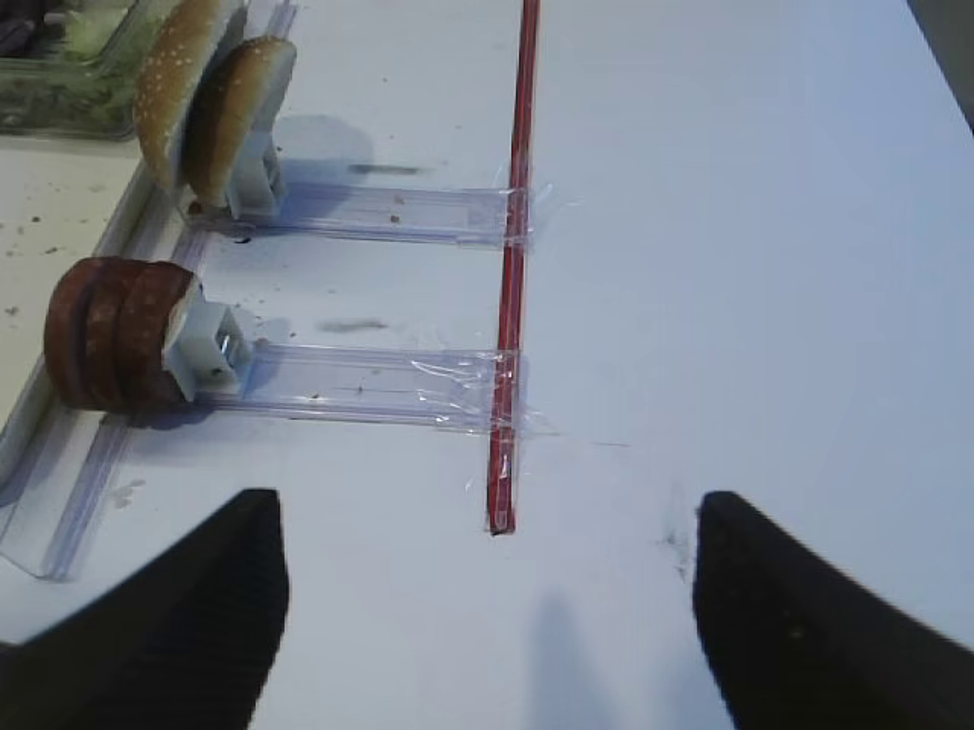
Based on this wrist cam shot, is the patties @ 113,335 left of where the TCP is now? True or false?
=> True.
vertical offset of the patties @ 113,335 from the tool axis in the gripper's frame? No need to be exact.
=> The gripper should go 3 cm down.
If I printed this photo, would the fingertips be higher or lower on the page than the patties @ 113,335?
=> In the photo, the fingertips appear lower than the patties @ 113,335.
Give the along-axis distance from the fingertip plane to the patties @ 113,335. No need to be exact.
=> Roughly 16 cm ahead of the tips.
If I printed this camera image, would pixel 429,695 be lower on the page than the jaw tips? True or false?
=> True.
